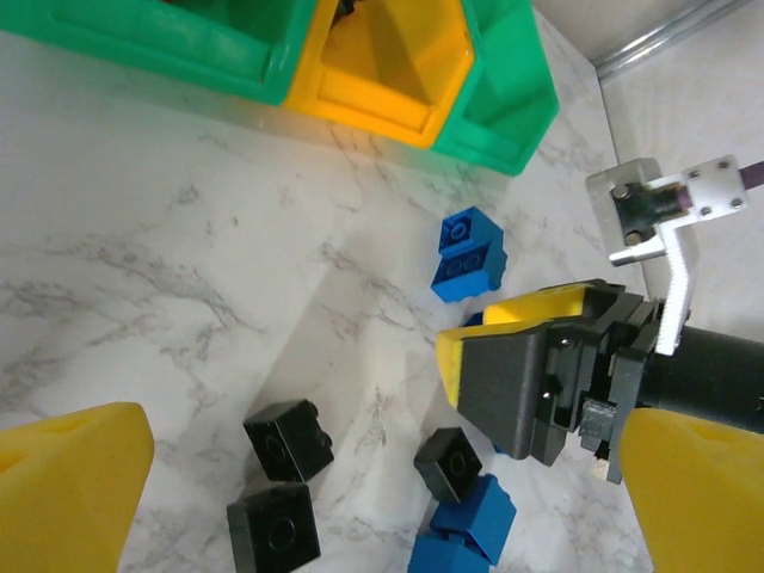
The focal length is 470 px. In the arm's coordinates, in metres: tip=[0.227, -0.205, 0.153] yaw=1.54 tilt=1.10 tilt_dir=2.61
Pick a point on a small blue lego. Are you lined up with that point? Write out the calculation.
Small blue lego: at (484, 518)
Spot straight below the gripper: (150, 445)
Offset right in the picture ~ 0.182 m
Offset up in the picture ~ -0.033 m
Picture right, in the arm's axes = (cos(yaw), sin(yaw)) = (cos(1.54), sin(1.54)) = (0.031, 1.000)
Picture up, in the arm's axes = (-sin(yaw), cos(yaw)) = (-1.000, 0.031)
Move = offset right * picture right + offset up * picture up = 0.182 * (0.031, 1.000) + (-0.033) * (-1.000, 0.031) = (0.039, 0.181) m
New position = tip + move = (0.227, -0.205) + (0.039, 0.181) = (0.266, -0.024) m
Length of the move = sqrt(0.039**2 + 0.181**2) = 0.185 m
Lined up (within 0.02 m)? 0.185 >= 0.02, so no
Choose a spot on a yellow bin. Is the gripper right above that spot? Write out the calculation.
Yellow bin: at (386, 71)
Spot straight below the gripper: (150, 445)
Offset right in the picture ~ 0.116 m
Offset up in the picture ~ 0.275 m
Picture right, in the arm's axes = (cos(yaw), sin(yaw)) = (cos(1.54), sin(1.54)) = (0.031, 1.000)
Picture up, in the arm's axes = (-sin(yaw), cos(yaw)) = (-1.000, 0.031)
Move = offset right * picture right + offset up * picture up = 0.116 * (0.031, 1.000) + 0.275 * (-1.000, 0.031) = (-0.271, 0.125) m
New position = tip + move = (0.227, -0.205) + (-0.271, 0.125) = (-0.044, -0.080) m
Length of the move = sqrt((-0.271)**2 + 0.125**2) = 0.298 m
Lined up (within 0.02 m)? 0.298 >= 0.02, so no
